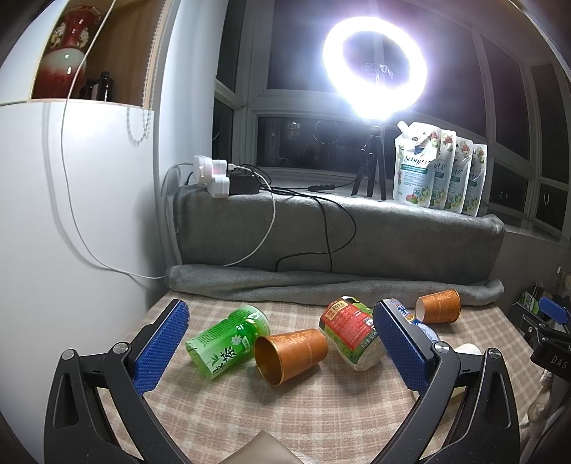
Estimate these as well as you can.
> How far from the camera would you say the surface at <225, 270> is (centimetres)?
Roughly 43.5 centimetres.
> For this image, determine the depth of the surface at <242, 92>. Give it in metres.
Its depth is about 0.956 metres.
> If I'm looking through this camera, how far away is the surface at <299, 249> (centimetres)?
Its depth is about 43.4 centimetres.
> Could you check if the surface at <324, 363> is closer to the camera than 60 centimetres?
Yes
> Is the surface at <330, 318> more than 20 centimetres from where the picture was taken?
Yes
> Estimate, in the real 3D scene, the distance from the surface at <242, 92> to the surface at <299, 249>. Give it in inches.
It comes to 38.0 inches.
